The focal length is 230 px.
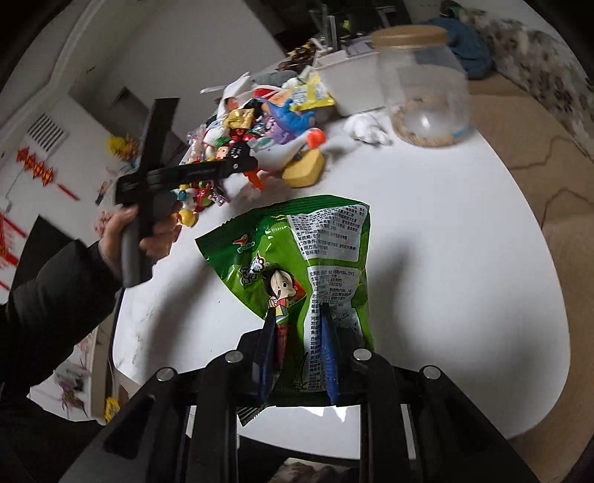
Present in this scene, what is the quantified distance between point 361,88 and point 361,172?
163mm

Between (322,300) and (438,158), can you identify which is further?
(438,158)

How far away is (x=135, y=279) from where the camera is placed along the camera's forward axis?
21.7 centimetres

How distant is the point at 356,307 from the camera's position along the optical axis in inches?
4.83

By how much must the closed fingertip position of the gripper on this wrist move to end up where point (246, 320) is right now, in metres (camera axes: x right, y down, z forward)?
(-0.059, 0.033, 0.112)

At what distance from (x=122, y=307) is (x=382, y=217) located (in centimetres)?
59.8

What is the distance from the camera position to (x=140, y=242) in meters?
0.213

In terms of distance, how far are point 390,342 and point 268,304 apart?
10.9 cm

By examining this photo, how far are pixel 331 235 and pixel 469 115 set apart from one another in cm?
26.0

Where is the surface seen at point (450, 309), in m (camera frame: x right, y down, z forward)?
(0.121, 0.042, 0.150)

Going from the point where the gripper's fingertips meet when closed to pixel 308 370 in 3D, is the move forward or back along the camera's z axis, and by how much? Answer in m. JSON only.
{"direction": "back", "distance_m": 0.032}

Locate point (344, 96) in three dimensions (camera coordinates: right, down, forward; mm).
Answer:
(72, -259, 296)

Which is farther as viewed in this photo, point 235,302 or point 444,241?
point 235,302

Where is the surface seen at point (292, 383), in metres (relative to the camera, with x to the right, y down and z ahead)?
(-0.003, 0.059, 0.095)

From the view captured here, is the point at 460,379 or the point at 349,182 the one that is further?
the point at 349,182

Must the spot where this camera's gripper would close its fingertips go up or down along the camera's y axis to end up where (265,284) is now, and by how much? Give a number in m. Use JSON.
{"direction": "up", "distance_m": 0.022}

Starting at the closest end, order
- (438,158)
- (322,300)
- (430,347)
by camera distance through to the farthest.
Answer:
(322,300) < (430,347) < (438,158)

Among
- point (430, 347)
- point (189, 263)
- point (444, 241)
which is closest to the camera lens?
point (430, 347)

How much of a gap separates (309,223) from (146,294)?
0.437 meters

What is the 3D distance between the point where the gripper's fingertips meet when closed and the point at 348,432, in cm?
11.3

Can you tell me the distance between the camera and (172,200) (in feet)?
0.751

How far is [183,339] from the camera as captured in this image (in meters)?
0.278

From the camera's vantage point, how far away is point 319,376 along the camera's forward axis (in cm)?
9.6

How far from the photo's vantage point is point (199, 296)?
299 millimetres

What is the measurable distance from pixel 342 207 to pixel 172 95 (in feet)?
13.710

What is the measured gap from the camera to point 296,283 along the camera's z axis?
11.4 centimetres

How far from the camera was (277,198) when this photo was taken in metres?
0.311
